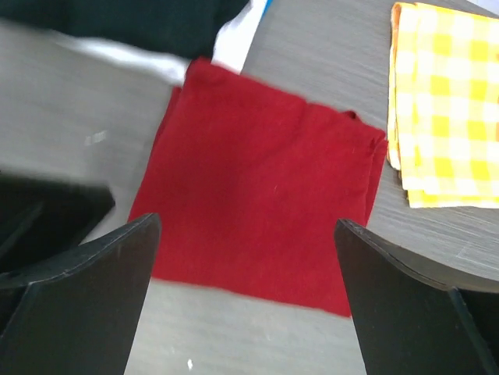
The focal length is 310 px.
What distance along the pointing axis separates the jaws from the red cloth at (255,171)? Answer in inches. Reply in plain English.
About 4.3 in along the axis.
